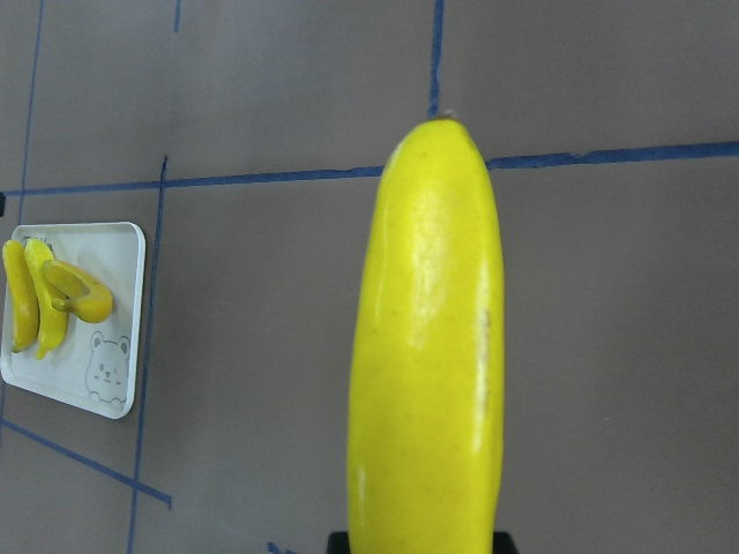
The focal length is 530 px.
Work out how much farther the point at (x=44, y=532) lies from the camera than the point at (x=203, y=263) does. No need to be exact. 16 centimeters
Estimate depth: the point at (x=640, y=36). No need to be exact. 40 centimeters
how far between the point at (x=102, y=446) and the point at (x=203, y=263)
No need to be exact. 32 centimeters
What is the Euclidean distance between the point at (x=226, y=407) and the point at (x=363, y=384)? No need to be exact. 52 centimeters
depth of the point at (x=102, y=446)
No need to be exact. 75 centimeters
So how far away from us is the point at (x=304, y=386) in this picture? No need to be exact. 56 centimeters
From the viewpoint of this shot, is the point at (x=363, y=384) under 30 centimeters away? Answer yes or no. Yes
i need the depth for the point at (x=226, y=407)
No need to be exact. 62 centimeters
